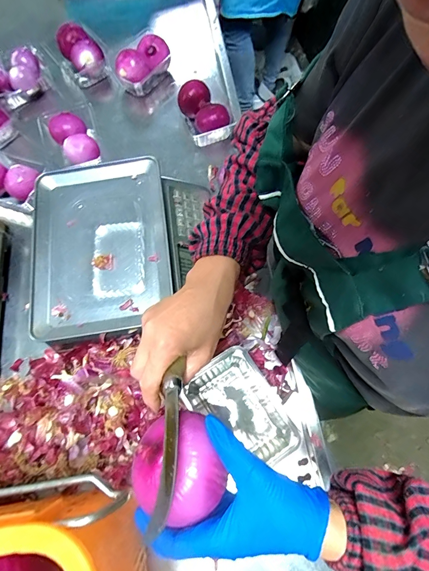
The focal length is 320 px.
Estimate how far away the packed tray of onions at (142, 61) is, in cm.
77.3
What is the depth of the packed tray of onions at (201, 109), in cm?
73.0
